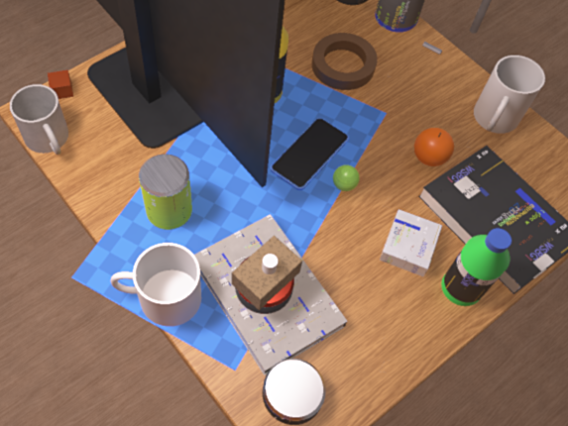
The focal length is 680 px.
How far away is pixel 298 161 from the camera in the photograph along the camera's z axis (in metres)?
1.131

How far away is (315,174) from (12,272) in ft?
3.838

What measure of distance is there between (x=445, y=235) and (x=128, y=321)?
1068 millimetres

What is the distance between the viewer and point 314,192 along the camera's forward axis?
1.114m

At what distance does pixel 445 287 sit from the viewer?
3.389ft

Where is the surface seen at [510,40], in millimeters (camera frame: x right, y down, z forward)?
(806, -619, 2499)

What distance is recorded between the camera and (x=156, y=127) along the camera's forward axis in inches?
44.98

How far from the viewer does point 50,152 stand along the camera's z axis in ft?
3.652

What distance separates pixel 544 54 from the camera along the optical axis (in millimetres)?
2474

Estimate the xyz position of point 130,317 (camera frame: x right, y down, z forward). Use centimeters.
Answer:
(-42.9, 29.3, 187.2)

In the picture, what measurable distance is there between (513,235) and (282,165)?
37.7 cm

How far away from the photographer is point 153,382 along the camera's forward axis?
1.788 metres

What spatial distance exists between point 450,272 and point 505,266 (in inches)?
3.53

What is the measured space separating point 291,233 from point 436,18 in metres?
1.720

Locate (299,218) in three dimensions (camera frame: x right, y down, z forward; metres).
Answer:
(0.025, 0.009, 1.088)

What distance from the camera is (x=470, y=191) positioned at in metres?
1.103

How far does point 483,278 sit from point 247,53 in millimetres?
444

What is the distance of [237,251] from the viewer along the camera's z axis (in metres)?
1.024
